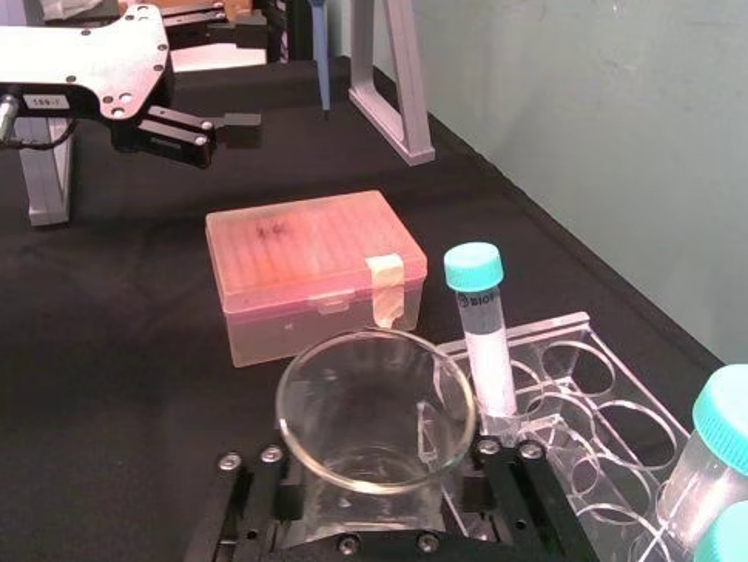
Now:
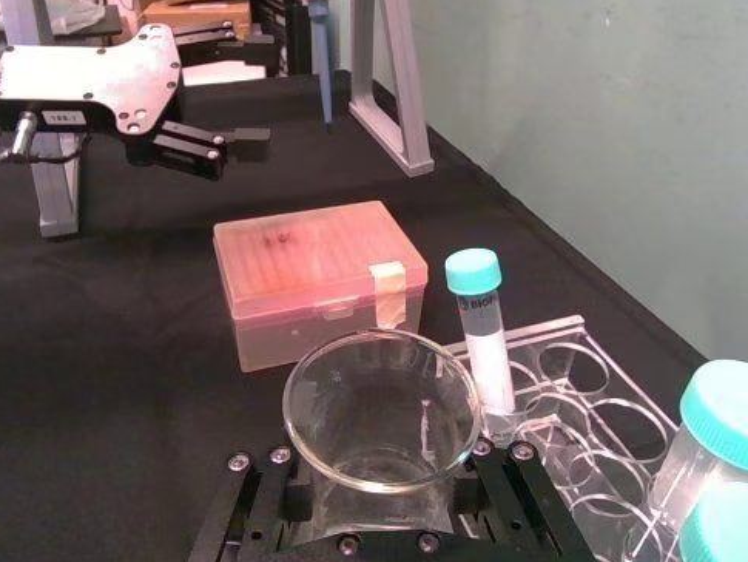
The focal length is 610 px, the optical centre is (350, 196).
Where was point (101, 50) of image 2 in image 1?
[85, 31]
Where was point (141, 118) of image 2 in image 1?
[126, 102]
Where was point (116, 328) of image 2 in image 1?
[105, 320]
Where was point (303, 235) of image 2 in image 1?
[298, 225]
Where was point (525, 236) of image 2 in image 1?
[527, 228]
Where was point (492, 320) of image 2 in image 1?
[493, 318]
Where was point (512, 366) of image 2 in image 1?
[514, 365]
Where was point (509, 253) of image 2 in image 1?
[512, 246]
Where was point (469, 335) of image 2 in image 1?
[468, 334]
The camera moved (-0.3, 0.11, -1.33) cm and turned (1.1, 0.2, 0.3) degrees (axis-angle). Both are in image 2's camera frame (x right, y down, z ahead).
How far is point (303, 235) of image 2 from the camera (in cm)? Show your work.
Match in image 1: (298, 225)
Lens distortion: small
Corrected for the turn = (298, 225) rotated by (-1.1, -0.2, -0.3) degrees = (296, 237)
Shift in x = 296 − 303 = -7 px, too small to triangulate
Estimated depth ≈ 38.7 cm
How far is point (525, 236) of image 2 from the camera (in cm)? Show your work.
Match in image 1: (527, 228)
Lens distortion: small
Corrected for the turn = (527, 228) rotated by (-1.1, -0.2, -0.3) degrees = (525, 239)
Shift in y = 239 − 236 = 3 px, too small to triangulate
Estimated depth ≈ 48.3 cm
